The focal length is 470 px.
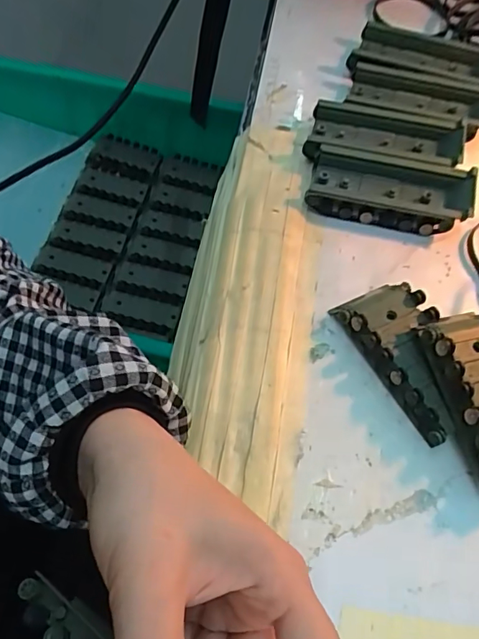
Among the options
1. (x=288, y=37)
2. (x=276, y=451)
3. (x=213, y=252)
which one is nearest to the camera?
(x=276, y=451)

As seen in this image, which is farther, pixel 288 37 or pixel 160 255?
pixel 160 255

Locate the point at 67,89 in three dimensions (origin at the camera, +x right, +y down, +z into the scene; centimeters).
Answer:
(-22.8, -28.1, 69.6)

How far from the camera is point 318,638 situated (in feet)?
0.468

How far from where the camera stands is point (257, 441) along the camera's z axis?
238 millimetres

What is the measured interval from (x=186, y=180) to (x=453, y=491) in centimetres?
54.8

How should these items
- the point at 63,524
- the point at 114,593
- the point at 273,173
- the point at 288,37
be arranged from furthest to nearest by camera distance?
the point at 288,37
the point at 273,173
the point at 63,524
the point at 114,593

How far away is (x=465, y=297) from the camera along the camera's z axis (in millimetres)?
311

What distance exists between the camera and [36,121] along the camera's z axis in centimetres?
72.9

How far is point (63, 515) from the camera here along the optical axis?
19.6 centimetres

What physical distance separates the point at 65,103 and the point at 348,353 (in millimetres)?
596

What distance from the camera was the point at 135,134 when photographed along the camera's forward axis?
0.706 m

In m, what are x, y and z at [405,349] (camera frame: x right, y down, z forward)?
(0.089, 0.021, 0.271)

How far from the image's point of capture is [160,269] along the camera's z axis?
597 millimetres

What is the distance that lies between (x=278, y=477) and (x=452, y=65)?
1.121 ft

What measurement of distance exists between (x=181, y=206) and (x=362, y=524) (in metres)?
0.519

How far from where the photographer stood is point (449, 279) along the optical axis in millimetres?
321

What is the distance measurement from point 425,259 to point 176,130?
0.443m

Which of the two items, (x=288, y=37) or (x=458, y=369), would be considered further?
(x=288, y=37)

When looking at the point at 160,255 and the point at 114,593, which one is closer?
the point at 114,593

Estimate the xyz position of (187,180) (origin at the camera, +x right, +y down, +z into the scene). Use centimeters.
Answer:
(-7.3, -16.8, 68.6)

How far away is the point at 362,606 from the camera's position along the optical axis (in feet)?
0.651

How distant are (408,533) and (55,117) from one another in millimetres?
706
